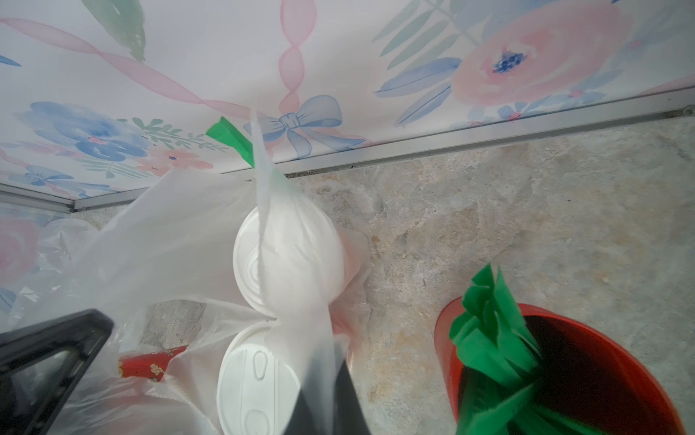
- Can you tell how far point (92, 21) is from the camera?
[A] 20.6cm
[B] 14.1cm
[C] 9.6cm
[D] 30.3cm
- [A] 20.6cm
- Tell me how far into the scene point (321, 62) sits, measured from the camera.
[A] 24.6cm
[B] 49.4cm
- [A] 24.6cm
- What's the length of the vector from point (92, 21) to point (566, 106)?
[A] 95.7cm
[B] 27.0cm
[C] 14.3cm
[D] 50.8cm
- [D] 50.8cm
- How far is point (507, 204) from where the picture was taken?
[A] 21.0cm
[B] 29.4cm
- [B] 29.4cm
- I want to know how far point (45, 92) is from the camera.
[A] 28.1cm
[B] 43.3cm
- [A] 28.1cm
- How far is point (372, 248) from where the picture was taken?
[A] 218.4cm
[B] 33.9cm
[C] 63.1cm
[D] 117.4cm
- [B] 33.9cm
